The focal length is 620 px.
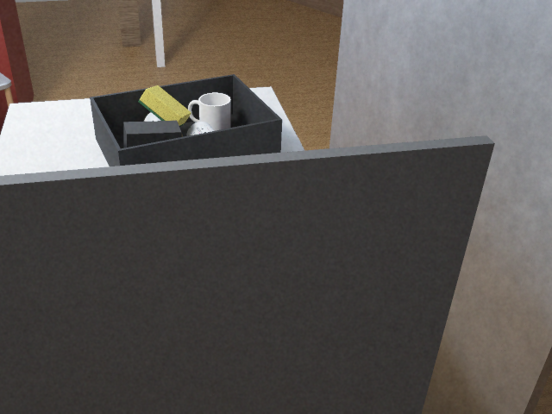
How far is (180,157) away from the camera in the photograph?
1.41 m

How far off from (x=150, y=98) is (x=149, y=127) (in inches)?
3.71

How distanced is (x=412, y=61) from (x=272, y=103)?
0.52 m

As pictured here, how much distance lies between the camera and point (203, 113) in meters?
1.60

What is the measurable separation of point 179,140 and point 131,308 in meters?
0.66

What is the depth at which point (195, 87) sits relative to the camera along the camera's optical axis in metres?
1.66

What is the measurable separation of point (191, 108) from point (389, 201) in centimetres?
97.7

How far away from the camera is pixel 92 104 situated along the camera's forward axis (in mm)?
1530

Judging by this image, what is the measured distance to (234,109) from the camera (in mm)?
1745

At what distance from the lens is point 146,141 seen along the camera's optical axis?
1.43 meters

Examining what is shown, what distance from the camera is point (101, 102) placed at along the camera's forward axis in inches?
61.62

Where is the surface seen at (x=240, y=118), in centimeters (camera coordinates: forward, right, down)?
(171.7, -10.0, -24.7)

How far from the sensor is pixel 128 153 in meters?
1.35

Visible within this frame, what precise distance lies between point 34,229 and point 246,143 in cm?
82.9

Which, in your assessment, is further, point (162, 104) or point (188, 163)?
point (162, 104)

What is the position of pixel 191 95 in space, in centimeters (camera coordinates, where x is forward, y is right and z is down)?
(167.0, -23.1, -30.4)

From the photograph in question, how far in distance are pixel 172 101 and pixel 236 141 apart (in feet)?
0.70

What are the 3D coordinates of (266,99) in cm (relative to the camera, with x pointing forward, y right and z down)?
(185.8, -2.8, -32.3)

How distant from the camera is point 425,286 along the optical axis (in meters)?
0.88
